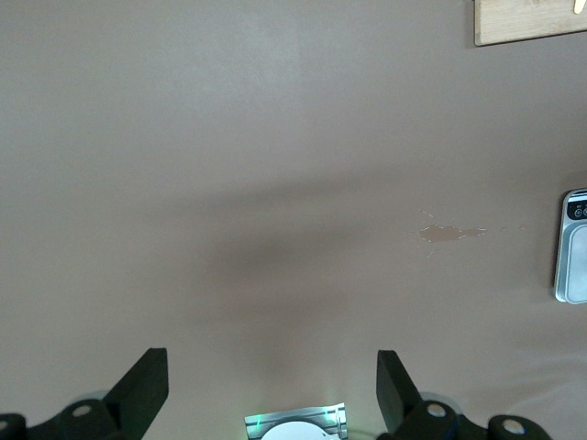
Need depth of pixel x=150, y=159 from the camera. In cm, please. 52.5 centimetres
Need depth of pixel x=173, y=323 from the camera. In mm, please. 610 millimetres
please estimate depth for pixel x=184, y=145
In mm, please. 522 millimetres
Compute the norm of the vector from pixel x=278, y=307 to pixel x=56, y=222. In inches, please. 14.8 inches
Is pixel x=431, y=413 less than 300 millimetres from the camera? Yes
